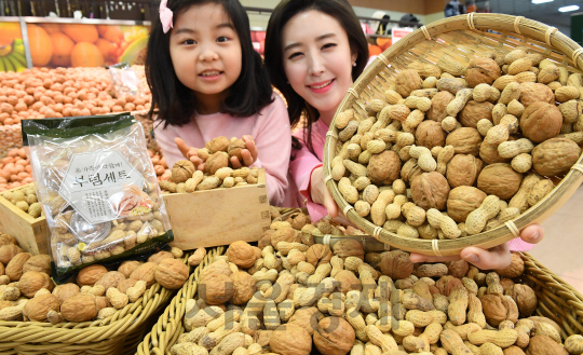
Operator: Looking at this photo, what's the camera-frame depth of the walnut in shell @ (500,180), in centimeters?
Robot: 49.4cm
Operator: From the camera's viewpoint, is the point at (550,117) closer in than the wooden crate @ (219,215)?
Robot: yes
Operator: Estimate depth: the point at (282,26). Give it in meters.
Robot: 0.887m
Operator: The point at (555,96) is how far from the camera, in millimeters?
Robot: 522mm
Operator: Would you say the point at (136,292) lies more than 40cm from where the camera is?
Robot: yes
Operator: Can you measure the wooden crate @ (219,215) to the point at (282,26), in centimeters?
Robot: 44.5cm
